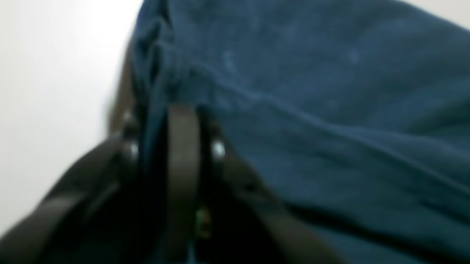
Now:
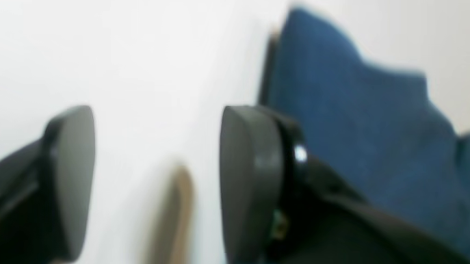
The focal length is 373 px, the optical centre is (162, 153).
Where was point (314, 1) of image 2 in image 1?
out of view
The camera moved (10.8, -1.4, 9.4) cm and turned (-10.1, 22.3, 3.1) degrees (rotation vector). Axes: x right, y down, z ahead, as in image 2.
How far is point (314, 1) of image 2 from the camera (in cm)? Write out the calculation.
In image 1: out of view, so can't triangulate
Estimated depth ≈ 17.4 cm
